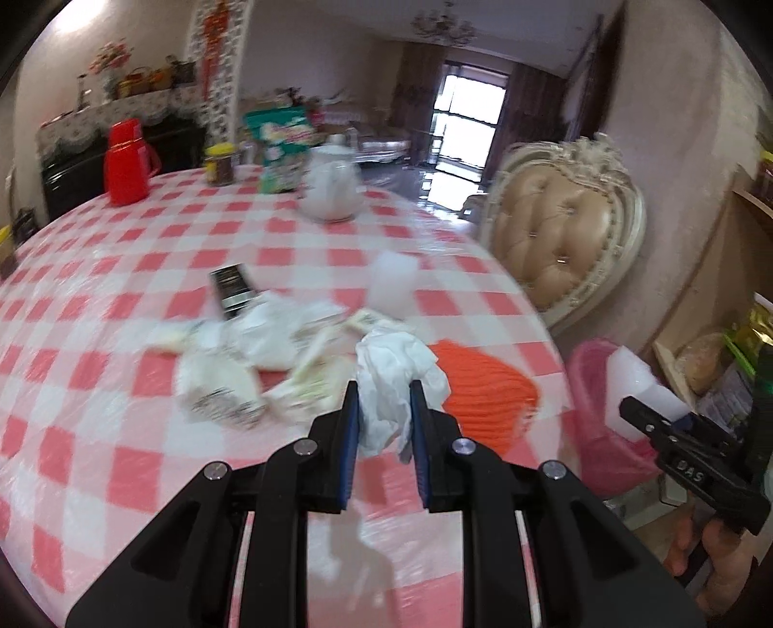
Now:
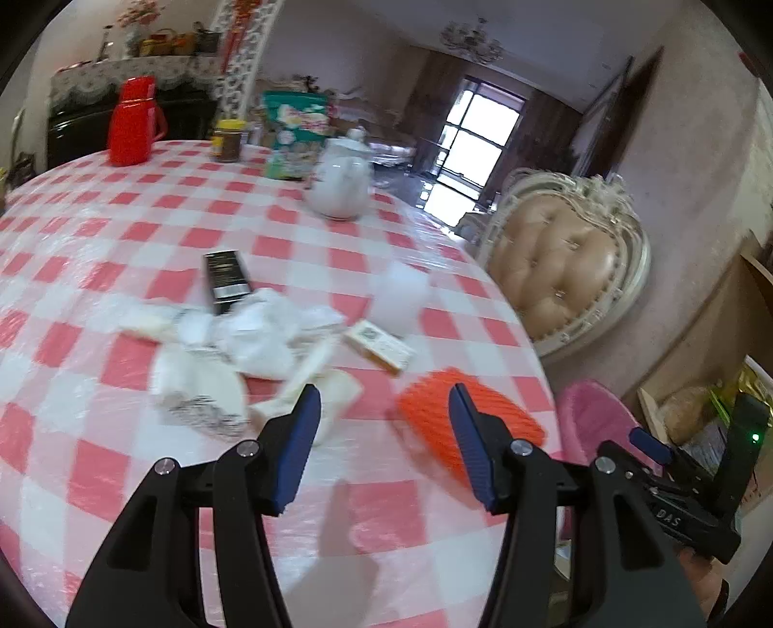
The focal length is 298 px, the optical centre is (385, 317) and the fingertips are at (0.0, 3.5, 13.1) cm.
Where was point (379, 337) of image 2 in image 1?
[379, 321]
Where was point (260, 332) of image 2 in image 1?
[263, 328]
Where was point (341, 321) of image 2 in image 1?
[342, 311]
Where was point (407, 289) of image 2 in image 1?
[397, 274]
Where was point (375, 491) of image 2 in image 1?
[387, 460]
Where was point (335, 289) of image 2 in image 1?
[336, 284]
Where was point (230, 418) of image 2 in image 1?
[245, 406]
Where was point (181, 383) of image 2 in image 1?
[201, 384]
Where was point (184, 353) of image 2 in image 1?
[202, 358]
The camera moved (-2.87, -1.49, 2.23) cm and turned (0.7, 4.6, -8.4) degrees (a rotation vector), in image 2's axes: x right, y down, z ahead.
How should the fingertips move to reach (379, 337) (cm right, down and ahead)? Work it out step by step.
In image 1: (379, 321)
Lens distortion: small
Without the rotation = (379, 321) rotated by (-0.7, -4.6, 8.4) degrees = (354, 322)
Shift in x = 354 − 379 = -25 px
Pixels from centre = 354 − 385 = -31 px
Depth = (focal length × move right − pixels from centre × move ahead) / shift = (298 × (-2.87) − (-31) × 2.23) / (-25) = (-855.26 − (-69.13)) / (-25) = -786.13 / (-25) = 31.4 cm
Right of the camera = (x − centre x) × depth / focal length = (379 − 385) × 31.4 / 298 = -0.6 cm
Down from the camera = (y − centre y) × depth / focal length = (337 − 317) × 31.4 / 298 = 2.1 cm
Offset = (right, down, depth) − fingertips = (-0.6, 2.1, 31.4) − (0.0, 3.5, 13.1) = (-0.6, -1.4, 18.3) cm
Between the fingers? no
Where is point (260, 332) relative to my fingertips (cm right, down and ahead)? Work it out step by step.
In image 1: (263, 328)
Lens distortion: small
Without the rotation = (263, 328) rotated by (-0.7, -4.6, 8.4) degrees = (234, 312)
Shift in x = 234 − 260 = -26 px
Pixels from centre = 234 − 385 = -151 px
Depth = (focal length × move right − pixels from centre × move ahead) / shift = (298 × (-2.87) − (-151) × 2.23) / (-26) = (-855.26 − (-336.73)) / (-26) = -518.53 / (-26) = 19.9 cm
Right of the camera ≈ -8.9 cm
Down from the camera ≈ 1.0 cm
Offset = (right, down, depth) − fingertips = (-8.9, 1.0, 19.9) − (0.0, 3.5, 13.1) = (-8.9, -2.5, 6.8) cm
Between the fingers? no
